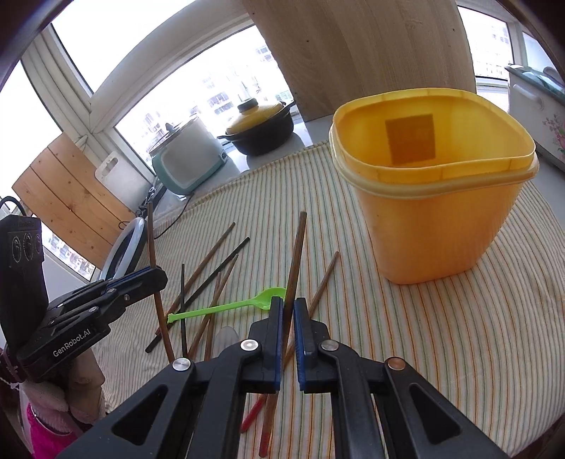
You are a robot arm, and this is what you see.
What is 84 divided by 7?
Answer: 12
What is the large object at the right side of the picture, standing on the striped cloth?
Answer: A yellow-orange plastic container
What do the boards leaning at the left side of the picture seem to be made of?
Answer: Wood
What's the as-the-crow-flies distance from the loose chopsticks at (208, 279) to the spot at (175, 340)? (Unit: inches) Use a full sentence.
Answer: The distance from the loose chopsticks at (208, 279) to the spot at (175, 340) is 4.1 inches.
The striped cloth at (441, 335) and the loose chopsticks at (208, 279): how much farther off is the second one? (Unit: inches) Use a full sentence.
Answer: Depth-wise, the loose chopsticks at (208, 279) exceeds the striped cloth at (441, 335) by 6.0 inches.
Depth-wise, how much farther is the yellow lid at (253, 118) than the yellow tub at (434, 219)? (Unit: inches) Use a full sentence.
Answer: Taking the yellow tub at (434, 219) as the reference, the yellow lid at (253, 118) is farther away by 12.0 inches.
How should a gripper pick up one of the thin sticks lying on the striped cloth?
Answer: Close the jaws gently across the middle of the stick and lift it straight up.
